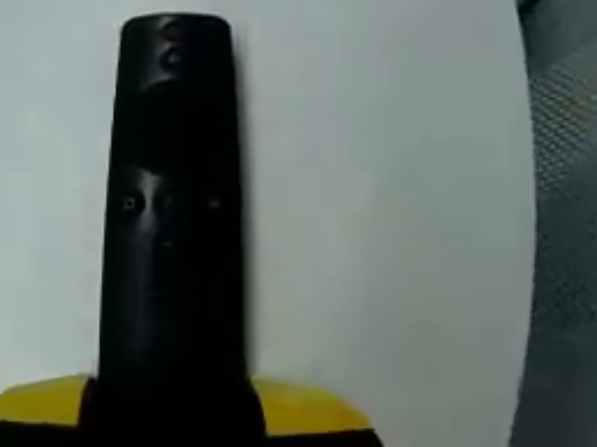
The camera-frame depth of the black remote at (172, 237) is 11.2 centimetres.
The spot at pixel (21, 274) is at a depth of 12.4 centimetres.
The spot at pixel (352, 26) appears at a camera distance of 17.3 centimetres.
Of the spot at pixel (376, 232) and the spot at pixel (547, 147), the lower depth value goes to the spot at pixel (376, 232).
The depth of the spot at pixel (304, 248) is 14.4 centimetres.
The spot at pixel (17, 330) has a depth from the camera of 11.9 centimetres.
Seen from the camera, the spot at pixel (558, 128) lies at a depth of 17.8 centimetres.
